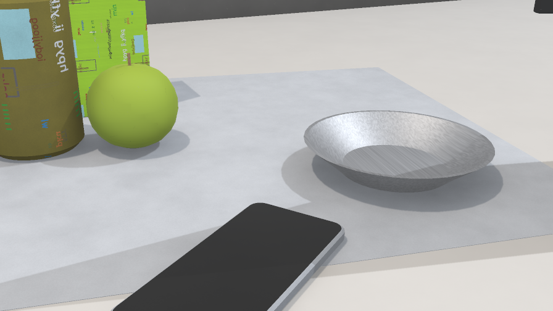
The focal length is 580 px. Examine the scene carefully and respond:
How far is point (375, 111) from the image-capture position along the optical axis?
1.692 ft

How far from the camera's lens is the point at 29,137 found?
0.453m

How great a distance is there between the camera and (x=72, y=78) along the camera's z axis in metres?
0.469

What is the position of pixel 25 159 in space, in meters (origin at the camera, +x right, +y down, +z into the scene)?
(-0.202, 0.003, 0.464)

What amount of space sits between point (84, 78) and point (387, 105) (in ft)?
1.017

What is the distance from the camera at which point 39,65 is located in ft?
1.436

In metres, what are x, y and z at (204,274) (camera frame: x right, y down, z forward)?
(-0.038, 0.063, 0.308)

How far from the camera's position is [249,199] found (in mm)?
408

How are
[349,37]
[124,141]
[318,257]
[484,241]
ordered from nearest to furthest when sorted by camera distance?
[318,257] → [484,241] → [124,141] → [349,37]

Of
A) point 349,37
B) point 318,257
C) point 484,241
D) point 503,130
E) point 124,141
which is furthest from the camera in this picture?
point 349,37

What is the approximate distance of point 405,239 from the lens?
0.360 m

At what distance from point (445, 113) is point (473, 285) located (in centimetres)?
30.4

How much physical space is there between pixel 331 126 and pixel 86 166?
8.00 inches

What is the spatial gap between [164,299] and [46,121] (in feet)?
0.759

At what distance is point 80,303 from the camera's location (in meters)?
0.297

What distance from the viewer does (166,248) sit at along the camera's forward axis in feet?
1.135

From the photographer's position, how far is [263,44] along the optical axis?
35.34 inches

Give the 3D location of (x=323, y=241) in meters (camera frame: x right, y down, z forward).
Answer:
(0.028, 0.051, 0.340)

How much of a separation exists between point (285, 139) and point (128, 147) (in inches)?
5.37

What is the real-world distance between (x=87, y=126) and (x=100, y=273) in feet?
0.824

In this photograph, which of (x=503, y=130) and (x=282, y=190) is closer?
(x=282, y=190)

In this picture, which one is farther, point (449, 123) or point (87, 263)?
point (449, 123)

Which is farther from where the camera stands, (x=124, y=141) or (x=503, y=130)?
(x=503, y=130)
